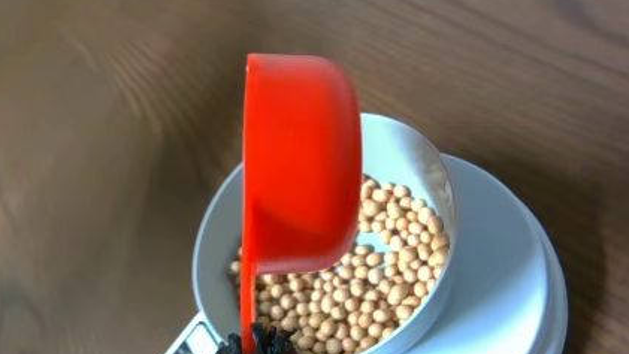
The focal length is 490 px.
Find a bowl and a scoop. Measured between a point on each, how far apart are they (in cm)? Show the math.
Bowl: at (399, 153), depth: about 21.3 cm
Scoop: at (302, 117), depth: about 11.8 cm
Difference in the image plane: about 5.4 cm
Depth difference = 21.3 - 11.8 = 9.5 cm
Straight-line distance = sqrt(difference in the image plane^2 + depth difference^2) = sqrt(5.4^2 + 9.5^2) = 10.9 cm
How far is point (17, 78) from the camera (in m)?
0.790
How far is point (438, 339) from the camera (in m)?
0.198
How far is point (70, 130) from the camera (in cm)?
58.0
